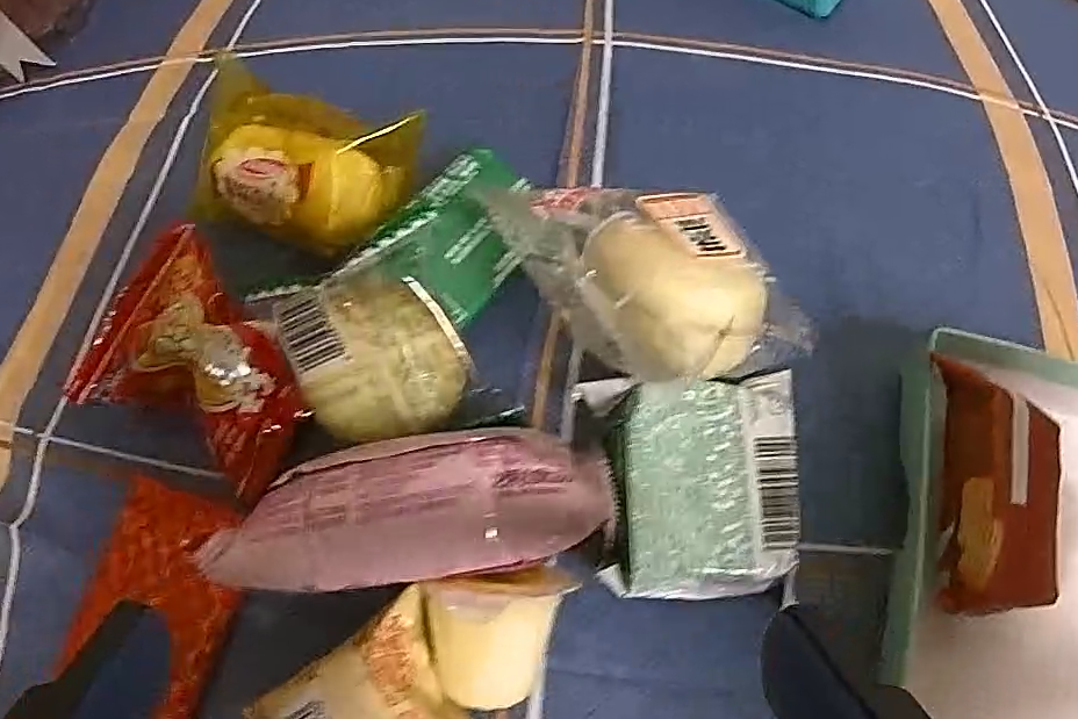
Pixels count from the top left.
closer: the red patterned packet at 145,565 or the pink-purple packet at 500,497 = The pink-purple packet
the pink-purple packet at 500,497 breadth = 3.7 cm
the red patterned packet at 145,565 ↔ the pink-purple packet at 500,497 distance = 12.8 cm
